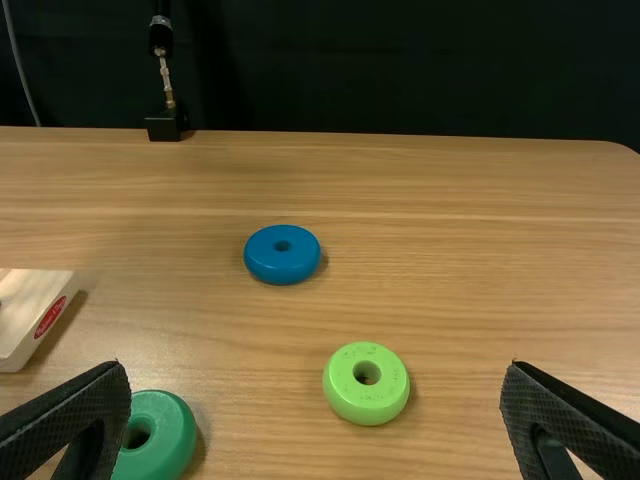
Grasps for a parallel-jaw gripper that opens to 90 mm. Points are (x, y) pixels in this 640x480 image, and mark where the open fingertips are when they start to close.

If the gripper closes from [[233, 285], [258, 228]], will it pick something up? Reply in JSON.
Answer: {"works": false, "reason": "slips"}

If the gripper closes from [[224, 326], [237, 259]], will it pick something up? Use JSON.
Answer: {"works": false, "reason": "slips"}

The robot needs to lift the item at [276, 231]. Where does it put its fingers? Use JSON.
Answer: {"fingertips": [[233, 261], [330, 257]]}

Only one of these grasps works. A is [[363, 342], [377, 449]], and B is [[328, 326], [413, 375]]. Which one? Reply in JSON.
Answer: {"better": "A", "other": "slips"}

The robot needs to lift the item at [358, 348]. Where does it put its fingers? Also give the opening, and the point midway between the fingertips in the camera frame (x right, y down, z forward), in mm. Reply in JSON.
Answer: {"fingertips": [[307, 376], [423, 403]], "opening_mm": 75, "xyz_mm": [32, 94, 246]}

